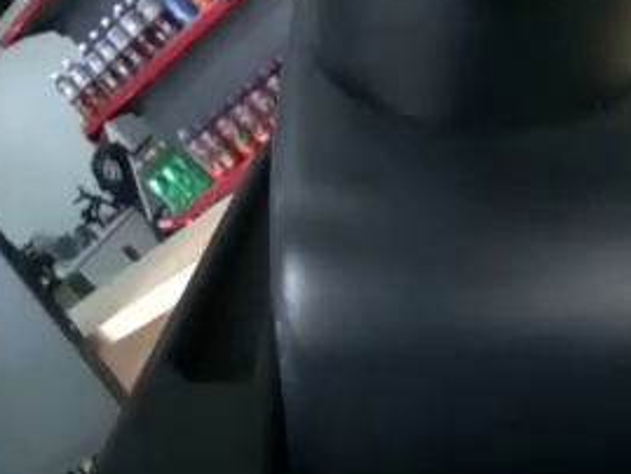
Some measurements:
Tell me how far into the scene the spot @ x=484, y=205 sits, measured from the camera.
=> about 0.06 m
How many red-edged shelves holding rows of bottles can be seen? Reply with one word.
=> Two
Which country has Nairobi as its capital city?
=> Kenya
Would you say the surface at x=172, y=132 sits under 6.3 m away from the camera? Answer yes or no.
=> yes
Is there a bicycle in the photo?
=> No, there isn't.
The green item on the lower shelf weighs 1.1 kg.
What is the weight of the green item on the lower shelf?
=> The green item on the lower shelf weighs 1.1 kg.
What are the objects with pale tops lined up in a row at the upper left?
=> Bottles
